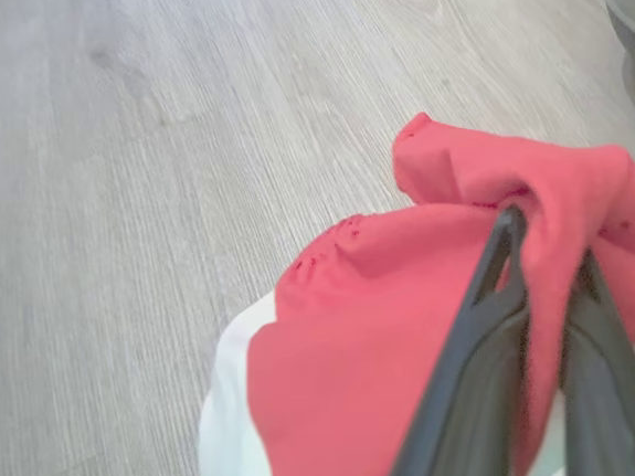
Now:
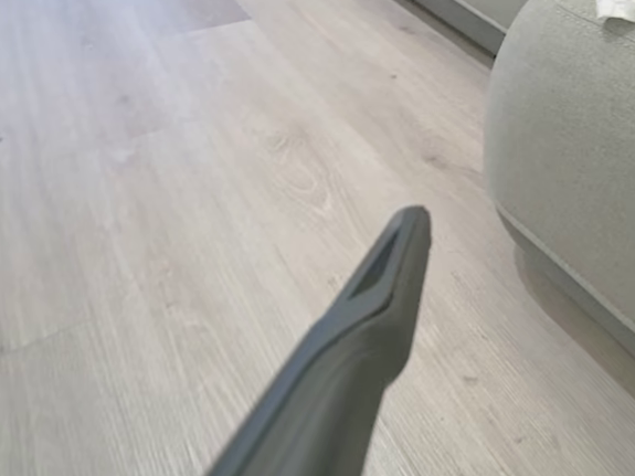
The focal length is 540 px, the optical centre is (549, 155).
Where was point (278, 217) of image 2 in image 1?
[393, 21]
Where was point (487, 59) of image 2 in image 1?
out of view
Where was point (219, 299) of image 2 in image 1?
[345, 90]
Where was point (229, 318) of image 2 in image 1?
[355, 106]
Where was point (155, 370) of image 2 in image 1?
[295, 144]
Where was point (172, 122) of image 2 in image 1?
out of view
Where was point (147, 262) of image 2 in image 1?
[279, 54]
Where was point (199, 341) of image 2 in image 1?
[331, 124]
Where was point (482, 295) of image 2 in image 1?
[588, 103]
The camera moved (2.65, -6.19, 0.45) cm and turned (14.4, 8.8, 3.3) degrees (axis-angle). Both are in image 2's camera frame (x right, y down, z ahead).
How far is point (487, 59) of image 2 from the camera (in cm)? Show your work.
In image 1: out of view, so can't triangulate
Depth ~ 102.4 cm
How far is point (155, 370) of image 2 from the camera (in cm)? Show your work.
In image 1: (295, 144)
Lens distortion: too large to triangulate
Depth ~ 49.8 cm
